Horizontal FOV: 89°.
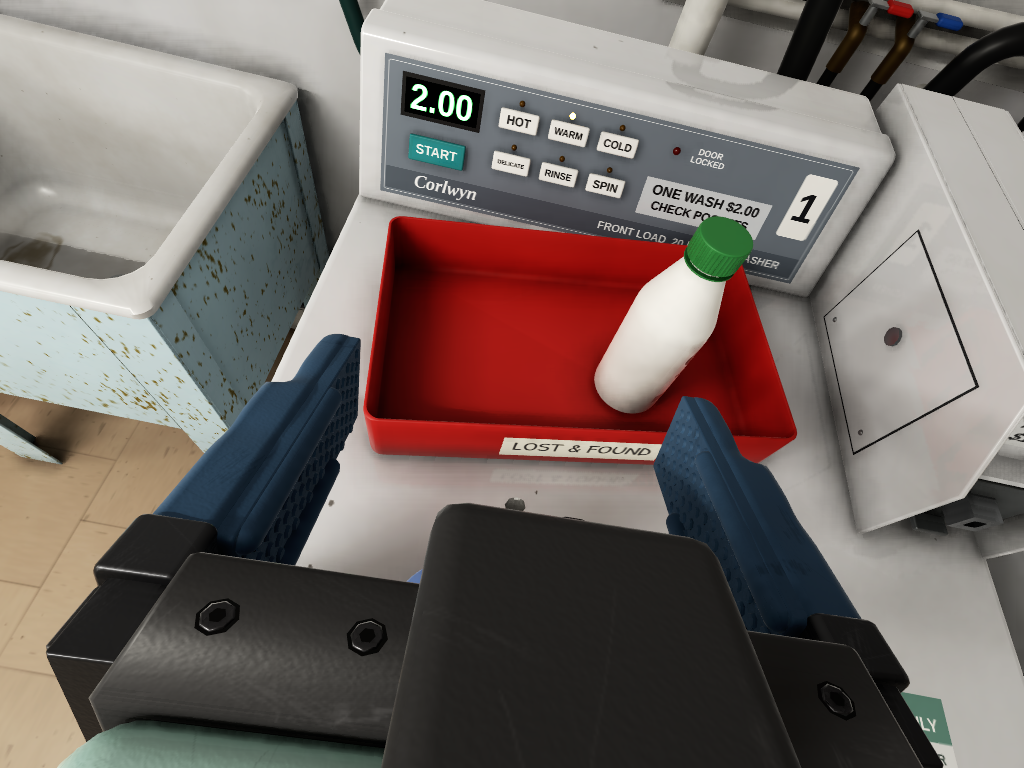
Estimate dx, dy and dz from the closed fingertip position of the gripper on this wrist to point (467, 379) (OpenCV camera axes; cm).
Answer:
(-4.4, -1.1, 33.5)

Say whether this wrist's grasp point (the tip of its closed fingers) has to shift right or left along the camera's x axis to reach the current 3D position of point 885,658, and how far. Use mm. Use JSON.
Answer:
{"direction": "right", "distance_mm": 60}

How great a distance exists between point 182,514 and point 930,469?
51.5 centimetres

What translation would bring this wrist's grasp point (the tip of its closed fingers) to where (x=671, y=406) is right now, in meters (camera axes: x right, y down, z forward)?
(0.157, 0.016, 0.356)

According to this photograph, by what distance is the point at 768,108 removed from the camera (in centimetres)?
53.2

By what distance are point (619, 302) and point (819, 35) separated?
402mm

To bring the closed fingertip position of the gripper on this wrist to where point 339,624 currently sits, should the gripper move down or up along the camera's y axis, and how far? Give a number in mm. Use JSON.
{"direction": "down", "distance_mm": 23}

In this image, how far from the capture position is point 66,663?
65 mm

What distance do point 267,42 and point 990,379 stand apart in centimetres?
106.4

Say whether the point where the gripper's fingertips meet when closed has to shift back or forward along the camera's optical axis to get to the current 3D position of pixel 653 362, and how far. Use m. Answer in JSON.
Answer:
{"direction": "forward", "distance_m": 0.265}

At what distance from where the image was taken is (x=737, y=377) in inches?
20.85

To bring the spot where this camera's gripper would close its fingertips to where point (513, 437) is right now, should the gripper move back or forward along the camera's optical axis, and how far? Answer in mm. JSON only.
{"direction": "forward", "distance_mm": 259}

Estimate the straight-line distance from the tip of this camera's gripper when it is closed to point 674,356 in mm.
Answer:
286

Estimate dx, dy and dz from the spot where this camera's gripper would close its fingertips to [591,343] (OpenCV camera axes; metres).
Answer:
(0.081, -0.049, 0.380)

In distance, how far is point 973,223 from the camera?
1.444 feet

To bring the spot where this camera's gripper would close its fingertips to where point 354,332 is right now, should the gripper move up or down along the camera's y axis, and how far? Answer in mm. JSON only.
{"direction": "up", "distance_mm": 57}

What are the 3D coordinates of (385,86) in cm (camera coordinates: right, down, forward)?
(-12.7, -29.9, 52.1)

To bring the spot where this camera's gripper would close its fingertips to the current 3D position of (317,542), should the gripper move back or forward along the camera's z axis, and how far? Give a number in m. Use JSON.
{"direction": "forward", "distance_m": 0.245}

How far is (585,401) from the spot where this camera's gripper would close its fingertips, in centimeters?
35.0

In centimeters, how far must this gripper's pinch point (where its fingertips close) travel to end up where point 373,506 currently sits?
30.4
